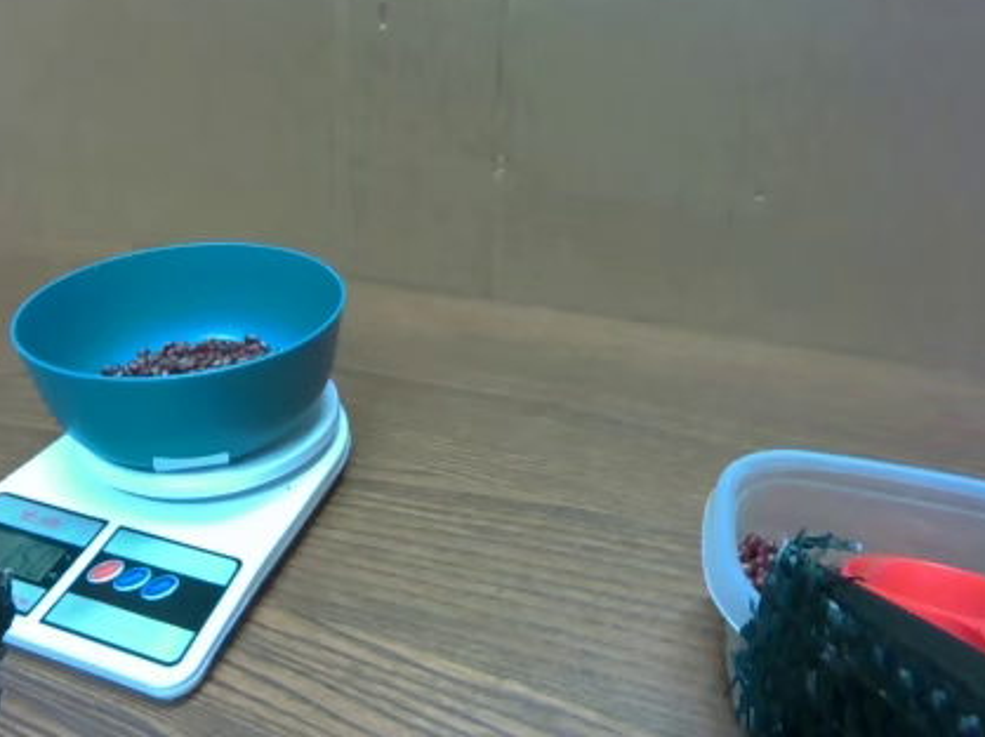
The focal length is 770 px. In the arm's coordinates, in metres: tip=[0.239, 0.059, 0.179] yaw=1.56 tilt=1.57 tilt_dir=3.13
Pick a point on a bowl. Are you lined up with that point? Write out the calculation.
Bowl: pixel (194, 290)
Where the gripper would land if lowered vertically: below the picture
Error right in the picture: about -0.122 m
Error up in the picture: about 0.363 m
Picture right, in the arm's axes = (cos(yaw), sin(yaw)) = (cos(1.56), sin(1.56)) = (0.011, 1.000)
Picture up, in the arm's axes = (-sin(yaw), cos(yaw)) = (-1.000, 0.011)
Move = error right * picture right + error up * picture up = -0.122 * (0.011, 1.000) + 0.363 * (-1.000, 0.011) = (-0.364, -0.118) m
Target = tip + move = (0.239, 0.059) + (-0.364, -0.118) = (-0.125, -0.059) m
Distance to move = sqrt((-0.364)^2 + (-0.118)^2) = 0.383 m
Lined up (within 0.02 m)? 0.383 >= 0.02, so no
